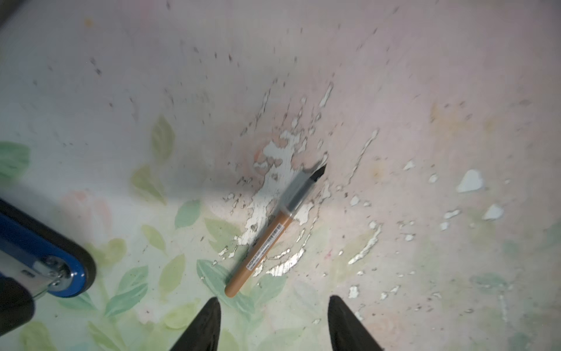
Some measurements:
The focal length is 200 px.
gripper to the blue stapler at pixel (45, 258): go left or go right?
Left
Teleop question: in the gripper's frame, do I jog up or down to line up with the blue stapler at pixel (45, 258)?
Down
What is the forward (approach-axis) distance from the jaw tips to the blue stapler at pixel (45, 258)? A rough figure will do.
~5 centimeters
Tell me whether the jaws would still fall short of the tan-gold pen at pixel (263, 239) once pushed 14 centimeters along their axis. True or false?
False
